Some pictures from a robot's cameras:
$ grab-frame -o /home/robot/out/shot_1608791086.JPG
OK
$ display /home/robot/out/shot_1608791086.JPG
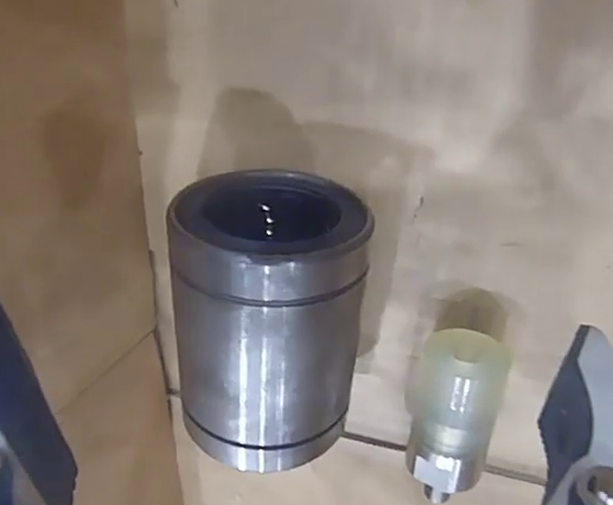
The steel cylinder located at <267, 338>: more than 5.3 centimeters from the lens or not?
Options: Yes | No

Yes

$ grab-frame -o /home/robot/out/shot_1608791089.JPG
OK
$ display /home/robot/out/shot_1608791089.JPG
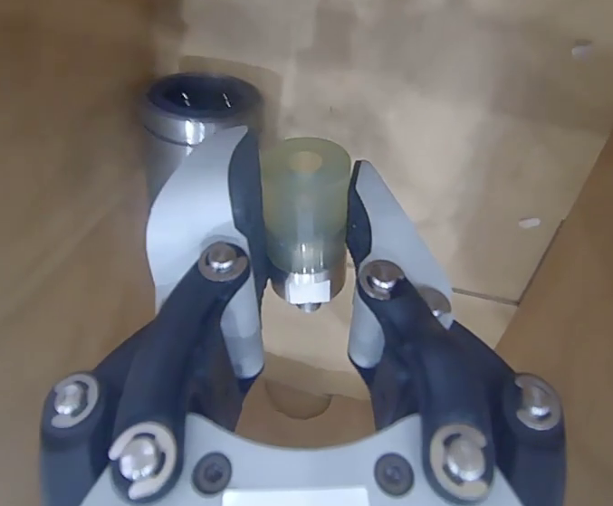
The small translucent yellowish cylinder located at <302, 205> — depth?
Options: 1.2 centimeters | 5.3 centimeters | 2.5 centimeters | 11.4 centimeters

11.4 centimeters

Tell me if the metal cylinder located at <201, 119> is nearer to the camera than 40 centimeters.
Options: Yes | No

Yes

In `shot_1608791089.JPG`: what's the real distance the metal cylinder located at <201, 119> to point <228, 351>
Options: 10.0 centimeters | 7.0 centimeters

10.0 centimeters

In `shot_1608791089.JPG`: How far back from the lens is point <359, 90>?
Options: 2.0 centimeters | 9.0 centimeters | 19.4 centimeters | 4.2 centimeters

19.4 centimeters

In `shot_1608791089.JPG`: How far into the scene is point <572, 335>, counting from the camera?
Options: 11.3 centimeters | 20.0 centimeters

20.0 centimeters

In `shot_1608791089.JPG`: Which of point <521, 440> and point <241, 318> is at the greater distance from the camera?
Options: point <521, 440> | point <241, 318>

point <241, 318>

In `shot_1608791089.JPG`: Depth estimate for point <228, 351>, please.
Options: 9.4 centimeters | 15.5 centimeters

9.4 centimeters

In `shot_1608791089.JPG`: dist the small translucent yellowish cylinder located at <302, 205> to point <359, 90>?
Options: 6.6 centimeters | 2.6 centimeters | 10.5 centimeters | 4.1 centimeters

10.5 centimeters

